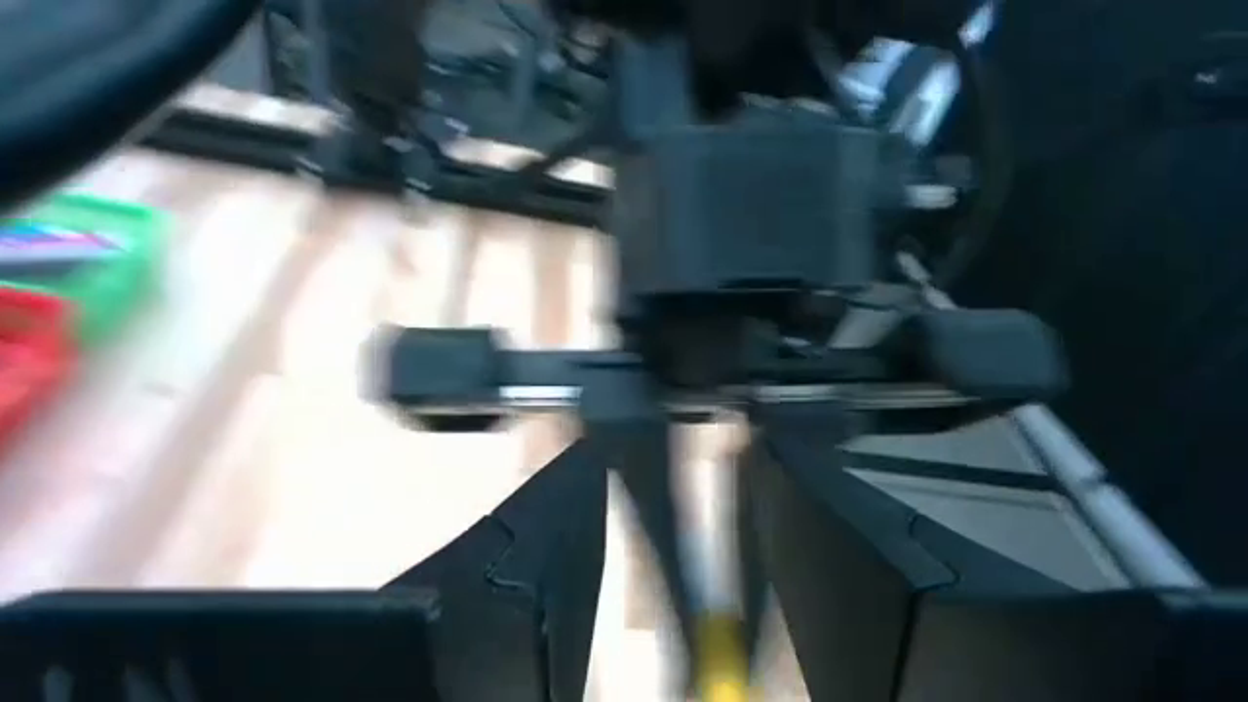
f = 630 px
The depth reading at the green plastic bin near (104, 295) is 42.2 cm.
